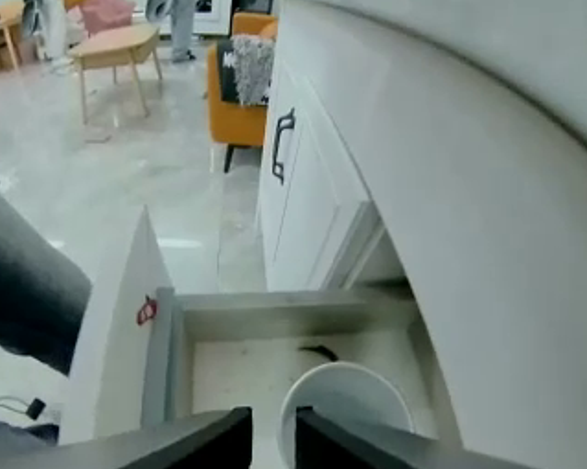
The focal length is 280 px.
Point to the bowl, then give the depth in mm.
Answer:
[348,398], 120 mm

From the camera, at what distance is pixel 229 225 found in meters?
1.036

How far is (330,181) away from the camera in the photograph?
0.261 m

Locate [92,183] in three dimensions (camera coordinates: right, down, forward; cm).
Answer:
(-91.7, -26.4, 109.2)

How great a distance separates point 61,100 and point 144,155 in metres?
1.274

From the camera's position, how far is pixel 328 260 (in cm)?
26.0

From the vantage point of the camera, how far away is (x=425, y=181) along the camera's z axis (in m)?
0.127

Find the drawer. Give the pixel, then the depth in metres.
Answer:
(234, 361), 0.219 metres

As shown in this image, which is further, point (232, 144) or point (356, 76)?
point (232, 144)

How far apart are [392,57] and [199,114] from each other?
1.703 meters

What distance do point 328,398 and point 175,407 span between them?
9.5cm

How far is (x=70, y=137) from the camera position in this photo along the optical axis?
132.1 cm

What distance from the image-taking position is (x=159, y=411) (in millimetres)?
121

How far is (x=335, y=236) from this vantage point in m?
0.243

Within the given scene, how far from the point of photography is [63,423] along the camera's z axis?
7.0 centimetres

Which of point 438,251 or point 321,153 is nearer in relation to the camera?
point 438,251

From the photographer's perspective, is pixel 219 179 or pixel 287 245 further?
pixel 219 179

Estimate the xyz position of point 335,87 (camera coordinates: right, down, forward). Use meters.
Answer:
(0.040, -0.138, 0.246)

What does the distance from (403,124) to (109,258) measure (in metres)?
0.173
